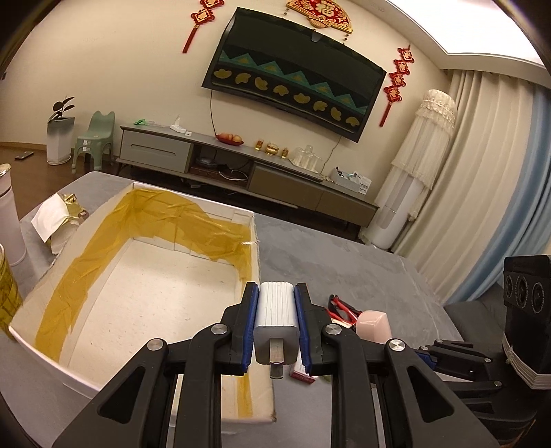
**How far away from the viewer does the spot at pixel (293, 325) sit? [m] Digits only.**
0.086

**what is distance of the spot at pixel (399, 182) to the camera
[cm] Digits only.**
165.4

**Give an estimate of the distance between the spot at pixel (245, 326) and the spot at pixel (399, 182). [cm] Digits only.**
201.1

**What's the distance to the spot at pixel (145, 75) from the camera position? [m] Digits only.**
1.174

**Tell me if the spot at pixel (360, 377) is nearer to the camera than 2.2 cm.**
no

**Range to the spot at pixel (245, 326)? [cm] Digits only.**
8.2

